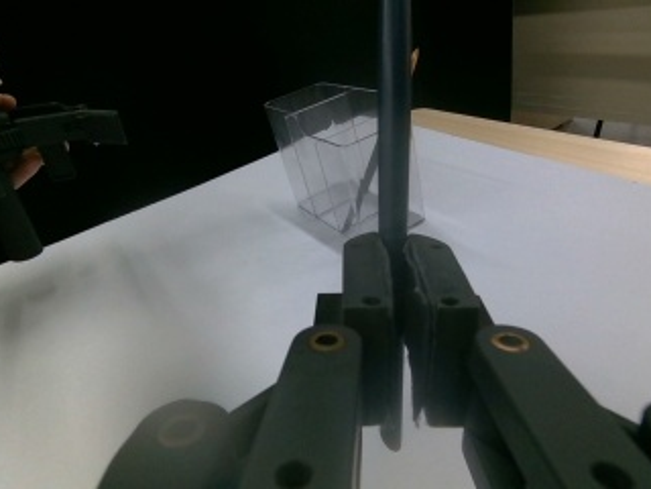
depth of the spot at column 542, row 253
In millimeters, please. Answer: 278mm
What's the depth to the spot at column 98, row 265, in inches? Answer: 17in
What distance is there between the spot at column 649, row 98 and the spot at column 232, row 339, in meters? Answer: 1.40m
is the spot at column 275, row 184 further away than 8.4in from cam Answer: yep
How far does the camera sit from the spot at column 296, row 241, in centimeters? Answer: 37cm
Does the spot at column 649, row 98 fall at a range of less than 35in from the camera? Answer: nope
